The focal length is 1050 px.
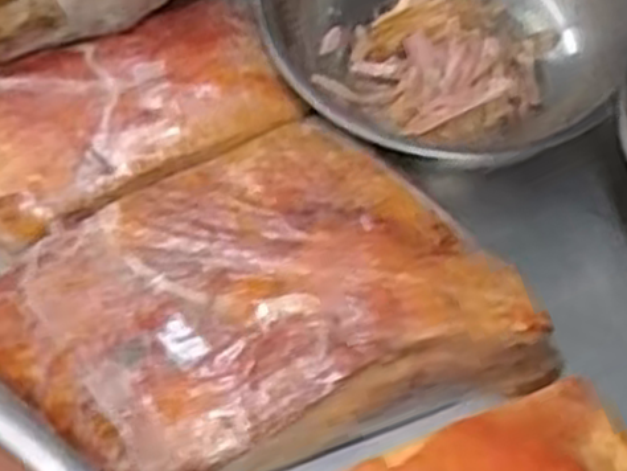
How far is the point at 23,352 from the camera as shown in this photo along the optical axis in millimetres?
570

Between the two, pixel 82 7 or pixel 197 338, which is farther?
pixel 82 7

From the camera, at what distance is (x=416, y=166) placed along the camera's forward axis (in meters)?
0.673

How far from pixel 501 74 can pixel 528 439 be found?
10.84 inches

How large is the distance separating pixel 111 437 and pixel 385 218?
0.190m

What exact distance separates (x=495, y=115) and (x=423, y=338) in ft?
0.675

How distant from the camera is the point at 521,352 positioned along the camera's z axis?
0.567m

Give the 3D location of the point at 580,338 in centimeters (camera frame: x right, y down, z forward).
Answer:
(16.6, 6.4, 65.1)

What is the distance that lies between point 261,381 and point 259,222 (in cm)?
9.4

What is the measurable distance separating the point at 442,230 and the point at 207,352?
0.150 m

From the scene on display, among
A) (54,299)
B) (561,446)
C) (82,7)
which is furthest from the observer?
(82,7)

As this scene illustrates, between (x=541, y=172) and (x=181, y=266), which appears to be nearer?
(x=181, y=266)

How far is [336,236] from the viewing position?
1.924 feet

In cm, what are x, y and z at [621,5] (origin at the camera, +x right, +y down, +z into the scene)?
(19.2, -14.4, 65.0)

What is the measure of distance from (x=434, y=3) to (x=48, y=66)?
0.274 m

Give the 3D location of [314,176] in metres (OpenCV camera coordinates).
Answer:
(0.000, -0.034, 0.611)

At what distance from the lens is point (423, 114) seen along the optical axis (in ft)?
2.255

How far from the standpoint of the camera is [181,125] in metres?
0.630

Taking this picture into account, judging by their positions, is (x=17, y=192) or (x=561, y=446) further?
(x=17, y=192)

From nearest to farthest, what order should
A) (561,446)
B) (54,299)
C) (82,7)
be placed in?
(561,446) < (54,299) < (82,7)

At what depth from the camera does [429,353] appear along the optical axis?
0.558 meters

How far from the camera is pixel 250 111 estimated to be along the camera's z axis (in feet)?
2.090

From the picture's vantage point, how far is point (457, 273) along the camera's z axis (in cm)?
57.2
